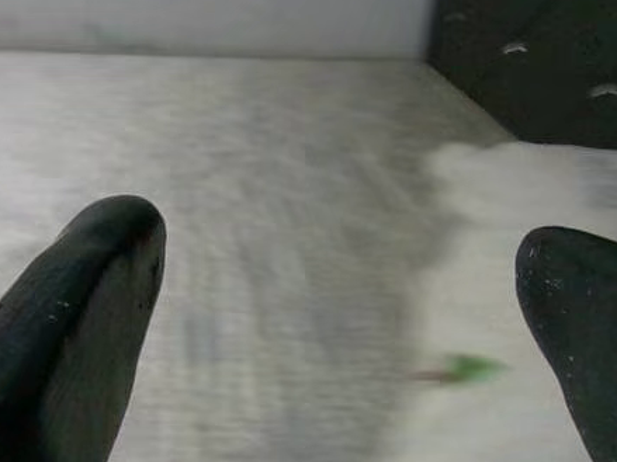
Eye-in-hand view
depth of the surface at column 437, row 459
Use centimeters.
The surface at column 437, row 459 sits about 40.3 cm away.

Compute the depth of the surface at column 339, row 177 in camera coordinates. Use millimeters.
Around 925 mm.

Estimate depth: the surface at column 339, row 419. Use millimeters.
536 mm from the camera.

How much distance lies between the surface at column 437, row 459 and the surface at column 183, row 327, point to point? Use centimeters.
Just about 30.9 cm.

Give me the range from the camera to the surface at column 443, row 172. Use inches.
Close to 30.1 in.

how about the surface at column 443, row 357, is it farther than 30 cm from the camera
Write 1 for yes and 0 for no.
1

